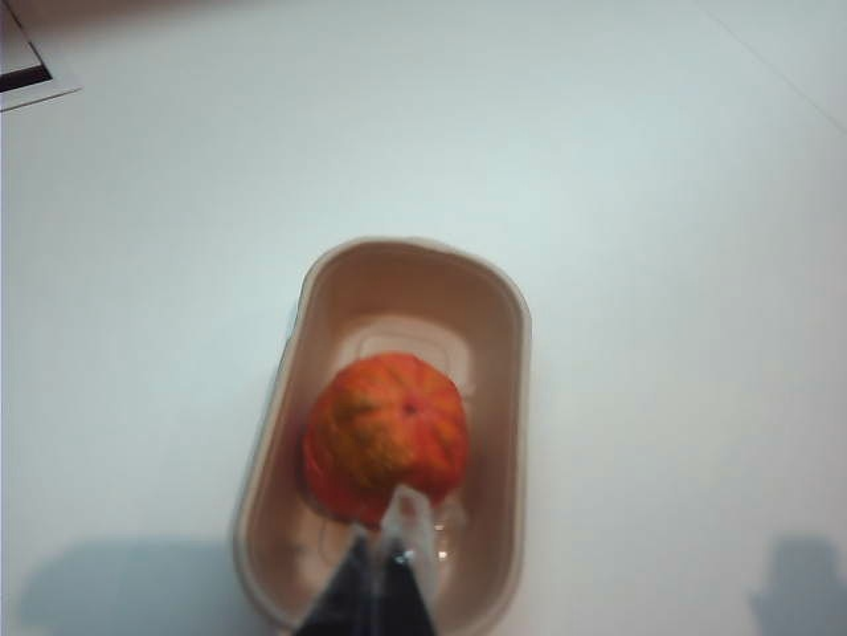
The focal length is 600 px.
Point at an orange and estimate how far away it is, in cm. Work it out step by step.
Position in the image: (387, 433)
Edges: (303, 466), (463, 407)
Size in the image = sqrt((463 - 303)**2 + (466 - 407)**2) = 171 px
True size ~ 7.0 cm
Depth = focal length * true size / size in the image = 600 * 7.0 / 171 = 24.6 cm
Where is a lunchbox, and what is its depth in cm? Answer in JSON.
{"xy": [506, 330], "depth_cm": 29.9}
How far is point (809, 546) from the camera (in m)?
0.32
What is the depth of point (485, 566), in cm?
25.5
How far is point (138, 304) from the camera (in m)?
0.31
